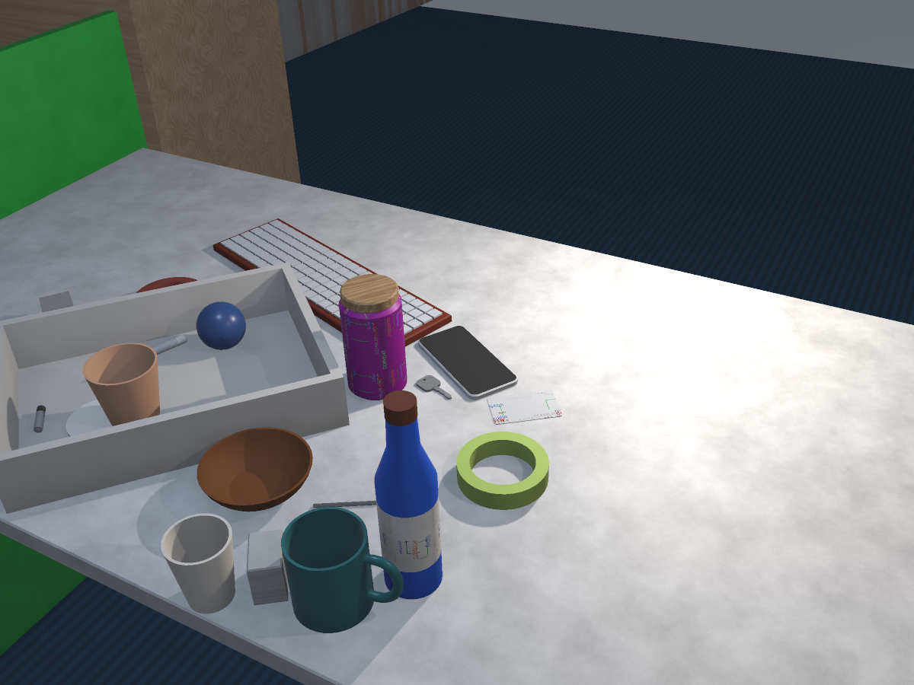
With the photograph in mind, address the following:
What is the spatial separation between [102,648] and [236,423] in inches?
42.94

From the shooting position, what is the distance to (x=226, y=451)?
1.089 metres

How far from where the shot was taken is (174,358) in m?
1.283

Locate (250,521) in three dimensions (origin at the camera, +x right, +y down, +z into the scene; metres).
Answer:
(-0.229, 0.198, 1.029)

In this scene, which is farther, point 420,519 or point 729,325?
point 729,325

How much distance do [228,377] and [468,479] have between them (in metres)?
0.393

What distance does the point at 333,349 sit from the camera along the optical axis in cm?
129.6

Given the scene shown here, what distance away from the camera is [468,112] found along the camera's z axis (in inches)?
170.03

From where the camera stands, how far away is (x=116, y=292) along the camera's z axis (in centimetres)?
143.6

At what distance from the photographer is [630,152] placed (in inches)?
153.50

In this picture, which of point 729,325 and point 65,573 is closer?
point 729,325

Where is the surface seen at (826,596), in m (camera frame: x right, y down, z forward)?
(0.367, 0.252, 0.926)

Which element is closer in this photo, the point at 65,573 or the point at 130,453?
the point at 130,453

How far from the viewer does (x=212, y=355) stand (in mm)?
1286

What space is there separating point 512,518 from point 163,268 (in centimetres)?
77.6

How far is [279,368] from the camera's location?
4.125ft

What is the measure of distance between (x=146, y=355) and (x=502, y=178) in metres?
2.706
